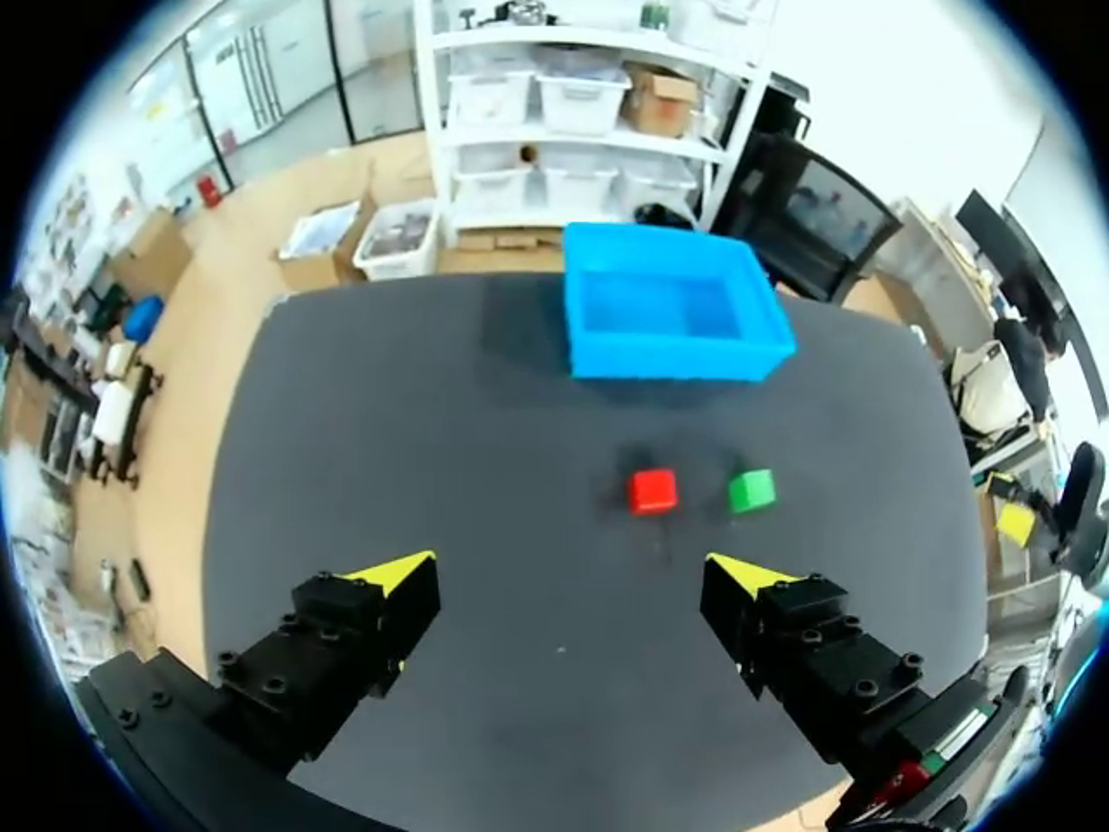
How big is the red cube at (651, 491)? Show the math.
Physical size ≈ 3.9 cm
Endpoints: (629, 494), (676, 488)
Size in the image = √((676 − 629)² + (494 − 488)²) = 47 px
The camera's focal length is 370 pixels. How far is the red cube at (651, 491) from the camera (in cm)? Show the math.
Distance from the camera = focal length × physical size ÷ size in the image = 370 × 3.9 ÷ 47 = 30.7 cm
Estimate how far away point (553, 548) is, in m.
0.285
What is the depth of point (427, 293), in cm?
38.2
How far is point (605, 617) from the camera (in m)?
0.267
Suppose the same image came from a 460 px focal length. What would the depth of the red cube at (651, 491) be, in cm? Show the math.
Distance from the camera = focal length × physical size ÷ size in the image = 460 × 3.9 ÷ 47 = 38.2 cm
